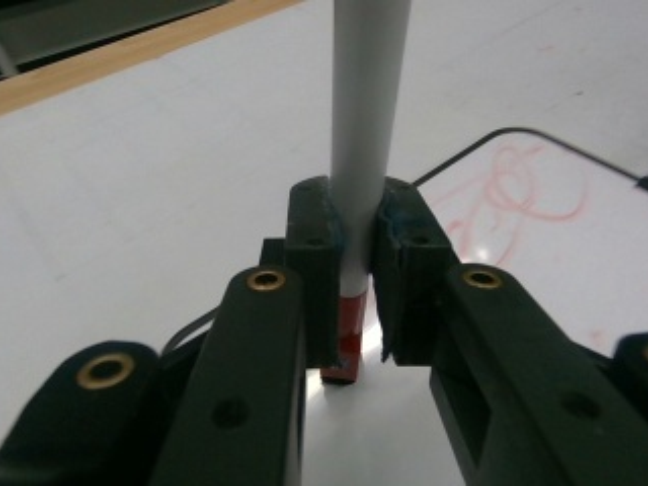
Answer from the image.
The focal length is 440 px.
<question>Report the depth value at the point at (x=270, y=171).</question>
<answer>About 21.4 cm</answer>
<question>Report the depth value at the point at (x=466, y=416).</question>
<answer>About 7.1 cm</answer>
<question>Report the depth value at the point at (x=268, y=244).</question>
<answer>About 9.6 cm</answer>
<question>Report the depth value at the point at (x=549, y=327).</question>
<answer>About 6.2 cm</answer>
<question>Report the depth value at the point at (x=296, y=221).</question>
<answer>About 8.7 cm</answer>
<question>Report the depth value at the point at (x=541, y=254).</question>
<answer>About 16.7 cm</answer>
